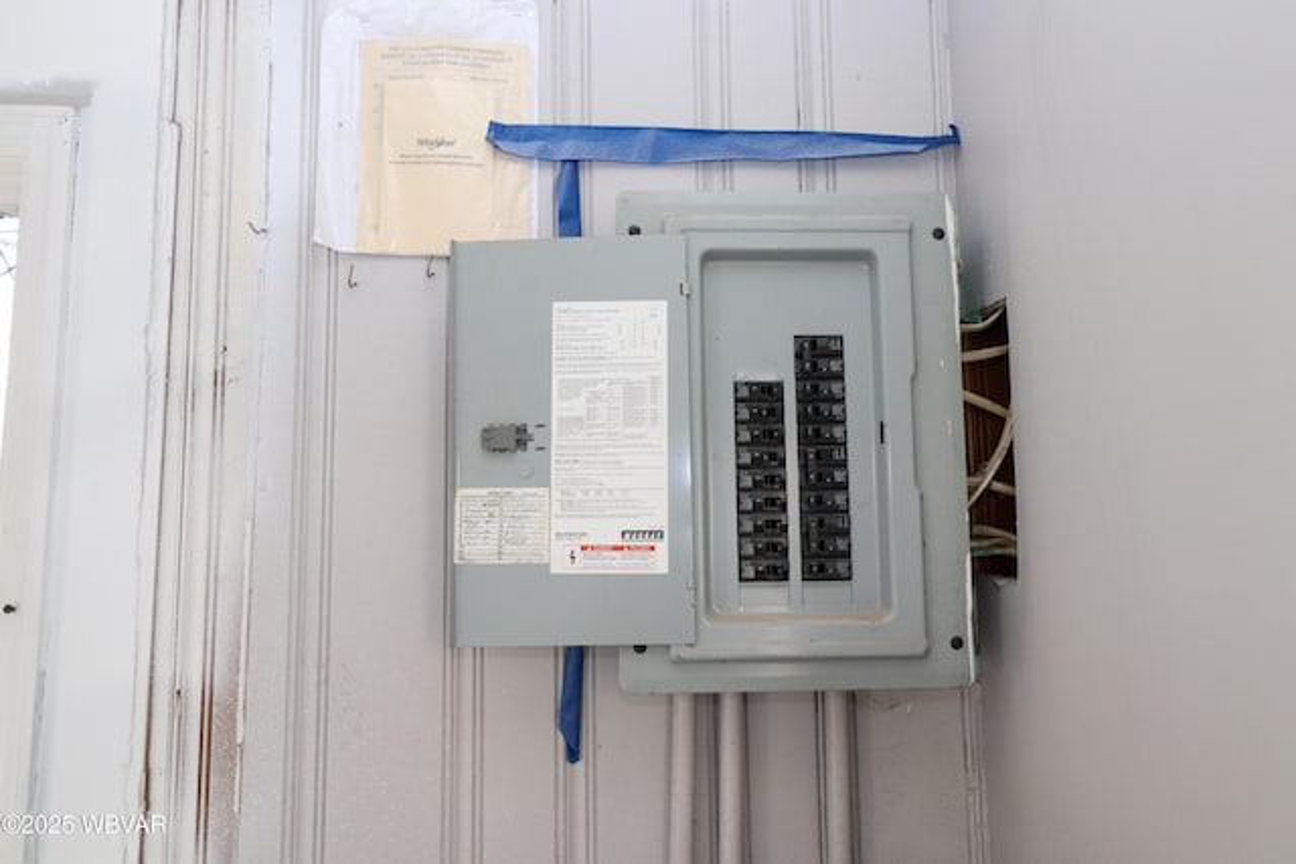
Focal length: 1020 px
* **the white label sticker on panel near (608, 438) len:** 11 inches.
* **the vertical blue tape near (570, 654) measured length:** 28 inches.
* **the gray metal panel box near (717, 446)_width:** 21 inches.
